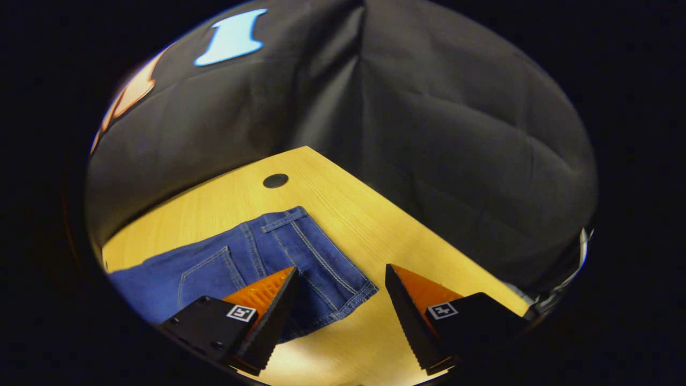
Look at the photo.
> How far does the jeans at pixel 257,257 lie from the point of view of this shot? Answer in a sentence.
Seen from the camera, the jeans at pixel 257,257 lie at a depth of 18 centimetres.
> How far off is the spot at pixel 241,123 from whoever took this picture? Answer in a sentence.
By my estimate, the spot at pixel 241,123 is 33 centimetres from the camera.
> I want to know how far the table at pixel 343,203 is from the camera. Answer in a sentence.
The camera sees the table at pixel 343,203 at a depth of 29 centimetres.
> How far is the table at pixel 343,203 from the jeans at pixel 257,257? Answer in a sentence.
The jeans at pixel 257,257 lie at a distance from the table at pixel 343,203 of about 17 centimetres.
> Tell me how far into the scene the spot at pixel 238,137 sits, measured from the camera. Answer in a sentence.
Along the camera's viewing axis, the spot at pixel 238,137 is 35 centimetres out.
> How far is the spot at pixel 341,180 from me, looking through this camera? Answer in a sentence.
The spot at pixel 341,180 lies at roughly 35 centimetres from the camera.
